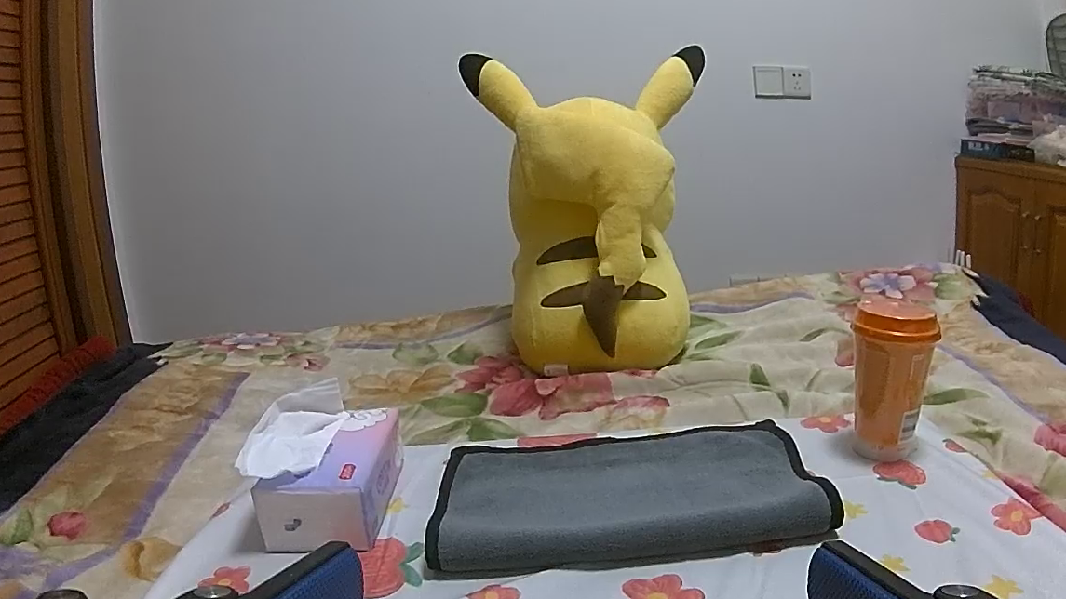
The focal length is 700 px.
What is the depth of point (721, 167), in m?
1.798
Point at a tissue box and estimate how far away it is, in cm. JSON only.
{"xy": [338, 501], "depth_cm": 46.8}
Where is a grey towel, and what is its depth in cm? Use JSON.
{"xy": [607, 501], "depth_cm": 51.1}
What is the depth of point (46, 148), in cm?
70.5
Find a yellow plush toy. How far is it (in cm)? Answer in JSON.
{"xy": [596, 284], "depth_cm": 80.3}
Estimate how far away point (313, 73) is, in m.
1.577
